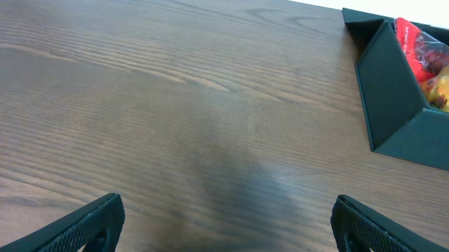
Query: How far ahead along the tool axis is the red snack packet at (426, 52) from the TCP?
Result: The forward offset of the red snack packet at (426, 52) from the gripper's fingertips along the tool axis is 234 mm.
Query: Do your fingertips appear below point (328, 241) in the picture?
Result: No.
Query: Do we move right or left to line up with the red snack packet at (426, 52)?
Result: To center on the red snack packet at (426, 52), the arm must translate right.
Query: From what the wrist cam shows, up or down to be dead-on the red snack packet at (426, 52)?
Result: For the jaws to point directly at the red snack packet at (426, 52), the camera frame direction is up.
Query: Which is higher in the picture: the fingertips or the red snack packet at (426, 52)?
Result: In the picture, the red snack packet at (426, 52) appears higher than the fingertips.
